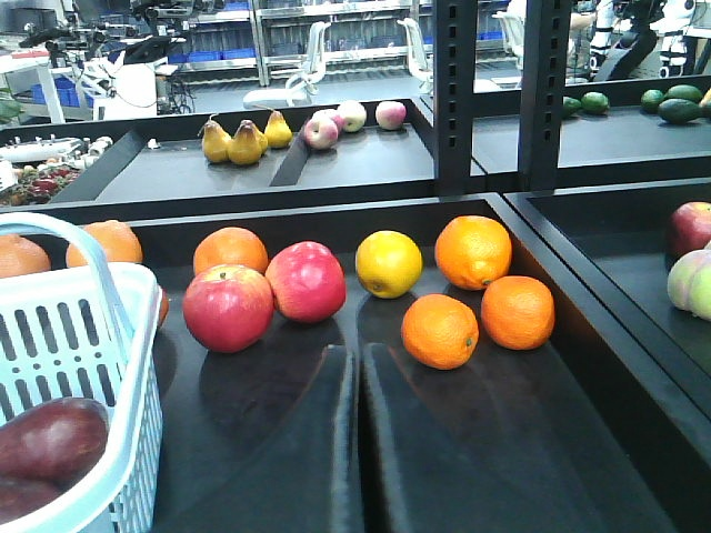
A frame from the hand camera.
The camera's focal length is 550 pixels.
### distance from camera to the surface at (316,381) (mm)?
Around 98 millimeters

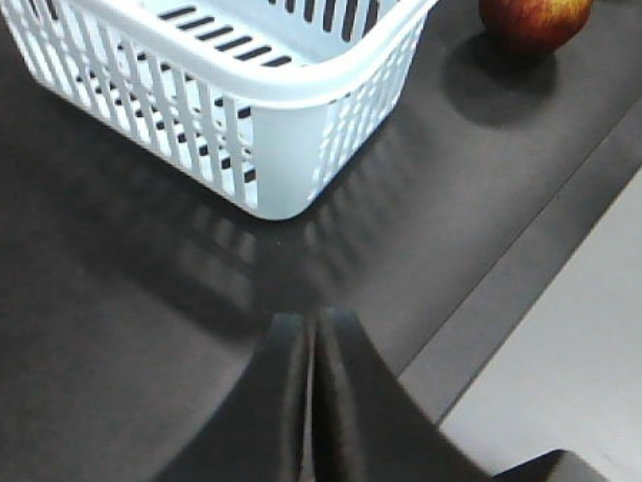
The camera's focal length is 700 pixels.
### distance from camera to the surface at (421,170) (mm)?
Around 457 millimeters

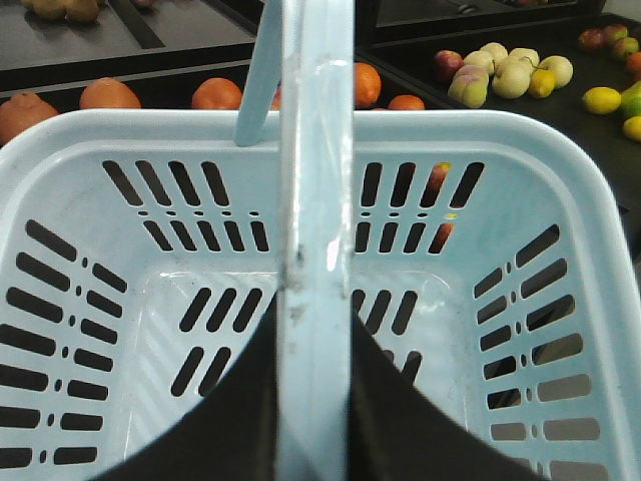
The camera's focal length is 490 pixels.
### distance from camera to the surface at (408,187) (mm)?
Around 273 millimeters

